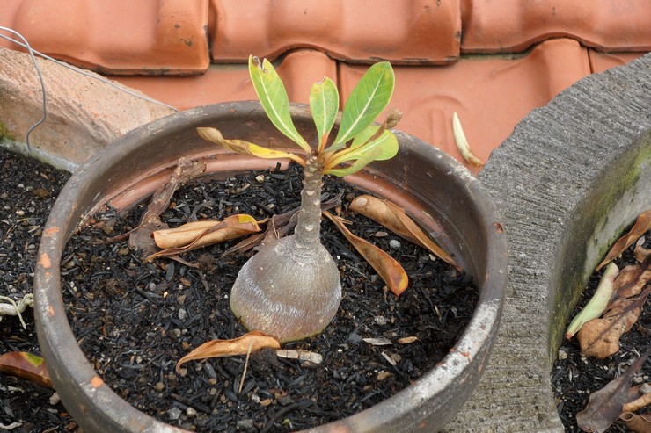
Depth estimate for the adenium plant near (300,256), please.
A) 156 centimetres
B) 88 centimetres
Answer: B) 88 centimetres
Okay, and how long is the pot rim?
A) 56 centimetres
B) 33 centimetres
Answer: B) 33 centimetres
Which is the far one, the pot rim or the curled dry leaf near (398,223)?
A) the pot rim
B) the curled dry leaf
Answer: B) the curled dry leaf
